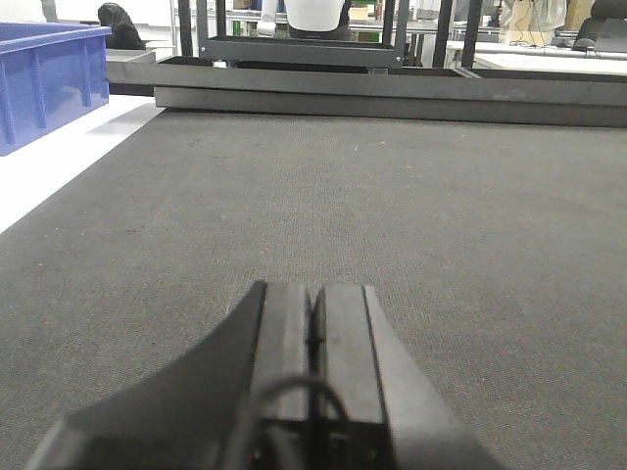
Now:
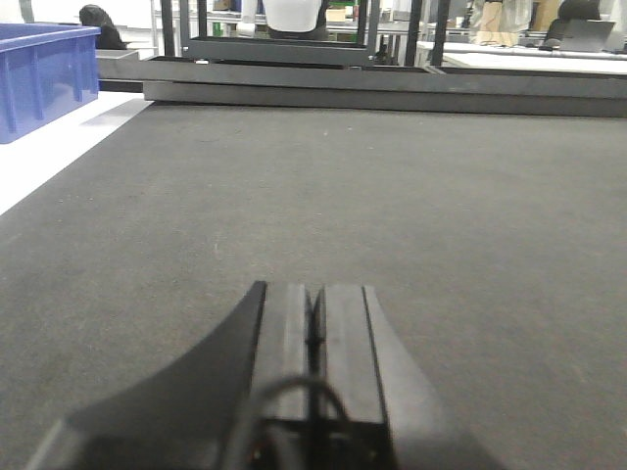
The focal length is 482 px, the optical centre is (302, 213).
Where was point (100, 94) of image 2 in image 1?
[111, 98]
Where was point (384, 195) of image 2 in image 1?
[431, 229]
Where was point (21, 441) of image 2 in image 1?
out of view
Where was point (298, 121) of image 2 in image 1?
[323, 132]
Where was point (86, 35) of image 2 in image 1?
[95, 36]
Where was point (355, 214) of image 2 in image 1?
[398, 257]
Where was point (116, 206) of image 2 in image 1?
[112, 242]
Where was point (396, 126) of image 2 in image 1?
[433, 139]
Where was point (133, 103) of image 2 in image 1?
[145, 109]
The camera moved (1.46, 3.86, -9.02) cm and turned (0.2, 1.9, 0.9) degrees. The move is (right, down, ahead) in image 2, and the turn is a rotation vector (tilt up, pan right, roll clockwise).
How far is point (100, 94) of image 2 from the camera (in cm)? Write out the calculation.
Same point in image 1: (111, 98)
Lens distortion: small
With the camera's turn undone = (111, 98) rotated by (-0.2, -1.9, -0.9) degrees = (91, 101)
Parallax in x = 91 − 100 = -9 px, too small to triangulate
Depth by eye ≈ 124.4 cm
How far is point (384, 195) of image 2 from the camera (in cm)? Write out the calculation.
Same point in image 1: (431, 229)
Lens distortion: small
With the camera's turn undone = (431, 229) rotated by (-0.2, -1.9, -0.9) degrees = (414, 229)
Parallax in y = 229 − 195 = 34 px
Pixels from centre = 229 − 213 = 16 px
Depth = (focal length × move down − pixels from centre × move ahead) ÷ parallax = (482 × 3.86 − 16 × (-9.02)) ÷ 34 = (1860.52 − (-144.32)) ÷ 34 = 2004.84 ÷ 34 = 59.0 cm
